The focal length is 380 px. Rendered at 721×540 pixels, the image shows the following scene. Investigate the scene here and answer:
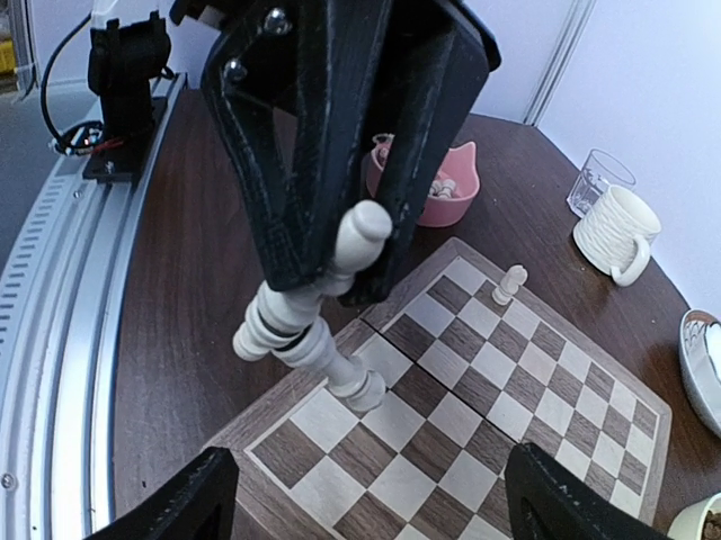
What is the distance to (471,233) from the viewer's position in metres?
0.410

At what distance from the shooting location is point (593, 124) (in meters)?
0.626

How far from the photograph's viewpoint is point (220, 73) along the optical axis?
0.092m

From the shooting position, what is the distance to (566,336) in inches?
11.93

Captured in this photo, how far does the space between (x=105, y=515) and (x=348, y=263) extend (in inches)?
8.76

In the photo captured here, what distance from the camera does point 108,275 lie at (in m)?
0.263

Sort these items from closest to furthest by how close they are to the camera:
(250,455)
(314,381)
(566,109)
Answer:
(250,455)
(314,381)
(566,109)

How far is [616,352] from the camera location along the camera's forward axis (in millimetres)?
339

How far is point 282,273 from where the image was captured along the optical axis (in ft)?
0.245

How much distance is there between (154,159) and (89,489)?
342 millimetres

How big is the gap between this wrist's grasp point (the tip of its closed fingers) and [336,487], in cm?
11.7

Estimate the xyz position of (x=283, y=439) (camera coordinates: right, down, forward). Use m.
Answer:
(-0.047, 0.097, 0.198)

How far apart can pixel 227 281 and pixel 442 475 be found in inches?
8.34

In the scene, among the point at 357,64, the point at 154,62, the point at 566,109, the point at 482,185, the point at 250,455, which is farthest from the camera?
the point at 566,109

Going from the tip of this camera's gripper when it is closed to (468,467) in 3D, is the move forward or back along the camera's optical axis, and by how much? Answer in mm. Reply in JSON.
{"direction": "forward", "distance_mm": 116}

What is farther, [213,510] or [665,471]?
[665,471]

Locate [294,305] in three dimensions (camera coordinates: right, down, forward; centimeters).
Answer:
(-1.6, 0.9, 8.6)

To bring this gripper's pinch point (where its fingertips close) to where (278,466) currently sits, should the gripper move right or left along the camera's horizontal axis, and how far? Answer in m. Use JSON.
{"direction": "left", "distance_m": 0.050}

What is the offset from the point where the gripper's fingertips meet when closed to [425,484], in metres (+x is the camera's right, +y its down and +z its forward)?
(0.033, 0.072, 0.105)

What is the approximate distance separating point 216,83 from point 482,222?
0.380 m

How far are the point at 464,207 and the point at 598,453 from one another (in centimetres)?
27.7

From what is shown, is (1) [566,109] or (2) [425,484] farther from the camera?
(1) [566,109]

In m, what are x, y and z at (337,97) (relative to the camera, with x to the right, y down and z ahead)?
(-0.005, -0.032, 0.067)

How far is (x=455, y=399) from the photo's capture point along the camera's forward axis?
0.240 meters

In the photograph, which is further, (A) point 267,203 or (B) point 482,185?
(B) point 482,185

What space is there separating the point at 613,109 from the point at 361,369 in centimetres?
73.2

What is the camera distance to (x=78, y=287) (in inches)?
9.71
